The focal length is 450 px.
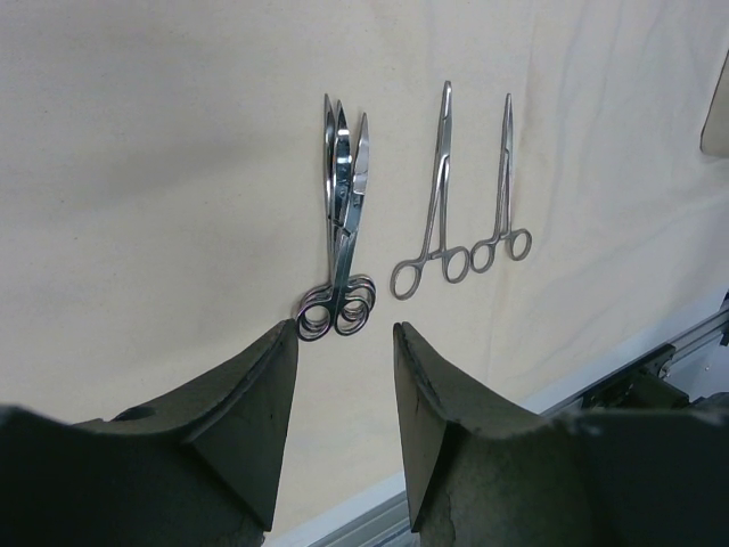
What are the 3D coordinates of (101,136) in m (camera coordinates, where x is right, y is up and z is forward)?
(-0.108, 0.059, 0.183)

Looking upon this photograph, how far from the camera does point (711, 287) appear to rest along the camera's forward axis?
63.1 cm

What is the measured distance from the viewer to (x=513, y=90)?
0.949 ft

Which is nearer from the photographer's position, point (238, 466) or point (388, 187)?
point (238, 466)

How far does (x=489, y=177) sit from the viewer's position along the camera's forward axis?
0.311m

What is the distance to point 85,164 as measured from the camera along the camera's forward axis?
185 mm

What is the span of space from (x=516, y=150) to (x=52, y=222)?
0.279m

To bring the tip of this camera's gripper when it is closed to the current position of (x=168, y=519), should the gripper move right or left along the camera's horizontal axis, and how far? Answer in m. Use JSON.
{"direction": "left", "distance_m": 0.020}

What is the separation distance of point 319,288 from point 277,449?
0.160m

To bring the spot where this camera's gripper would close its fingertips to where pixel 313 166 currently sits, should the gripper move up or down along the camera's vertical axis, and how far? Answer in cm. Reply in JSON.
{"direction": "up", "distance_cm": 7.6}

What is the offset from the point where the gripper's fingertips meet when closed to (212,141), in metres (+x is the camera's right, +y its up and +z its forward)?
(-0.064, 0.080, 0.057)

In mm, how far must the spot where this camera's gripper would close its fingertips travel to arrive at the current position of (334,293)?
124

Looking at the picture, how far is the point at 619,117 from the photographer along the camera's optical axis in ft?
1.181

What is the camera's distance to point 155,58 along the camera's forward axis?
182mm

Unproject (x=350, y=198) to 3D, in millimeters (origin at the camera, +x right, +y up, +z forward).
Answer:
(-7, 44, 248)

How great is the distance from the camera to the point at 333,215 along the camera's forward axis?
0.826 feet

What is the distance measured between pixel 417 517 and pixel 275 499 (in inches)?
1.65

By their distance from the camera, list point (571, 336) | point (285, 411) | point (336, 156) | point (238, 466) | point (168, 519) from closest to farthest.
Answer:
point (168, 519), point (238, 466), point (285, 411), point (336, 156), point (571, 336)

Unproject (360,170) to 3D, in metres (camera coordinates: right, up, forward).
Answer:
(-0.001, 0.060, 0.249)

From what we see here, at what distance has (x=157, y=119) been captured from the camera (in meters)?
0.191

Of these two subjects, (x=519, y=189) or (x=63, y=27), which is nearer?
(x=63, y=27)

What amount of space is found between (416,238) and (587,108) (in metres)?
0.172

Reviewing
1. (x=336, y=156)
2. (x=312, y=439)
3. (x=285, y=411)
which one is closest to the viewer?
(x=285, y=411)

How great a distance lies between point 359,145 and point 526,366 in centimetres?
30.3

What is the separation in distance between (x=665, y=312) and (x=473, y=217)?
0.422m

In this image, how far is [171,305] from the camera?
228 mm

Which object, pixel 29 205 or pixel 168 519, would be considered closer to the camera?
pixel 168 519
